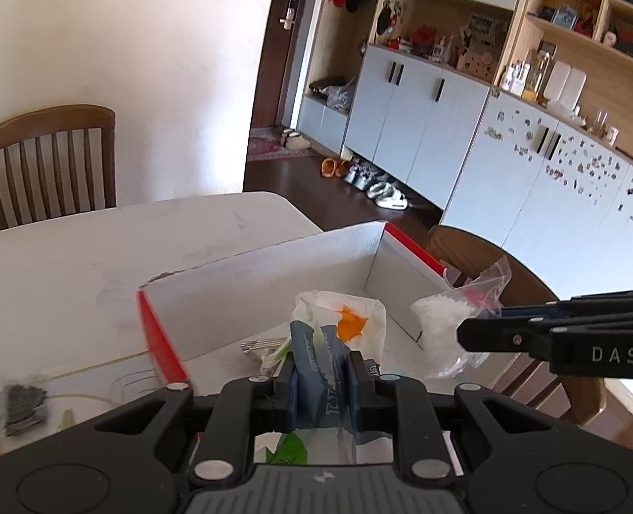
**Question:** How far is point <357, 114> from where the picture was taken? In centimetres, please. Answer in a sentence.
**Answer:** Measured from the camera, point <357, 114> is 251.4 centimetres away.

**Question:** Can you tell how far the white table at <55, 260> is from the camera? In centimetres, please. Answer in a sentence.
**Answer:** The depth of the white table at <55, 260> is 40.9 centimetres.

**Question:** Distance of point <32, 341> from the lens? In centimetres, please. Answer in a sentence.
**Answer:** Point <32, 341> sits 30.7 centimetres from the camera.

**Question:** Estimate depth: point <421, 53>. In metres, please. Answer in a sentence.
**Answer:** Point <421, 53> has a depth from the camera of 2.212 metres.

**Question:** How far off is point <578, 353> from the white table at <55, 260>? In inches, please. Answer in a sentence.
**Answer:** Measured point to point, the white table at <55, 260> and point <578, 353> are 21.4 inches apart.

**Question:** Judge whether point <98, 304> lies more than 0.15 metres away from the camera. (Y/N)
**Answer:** Y

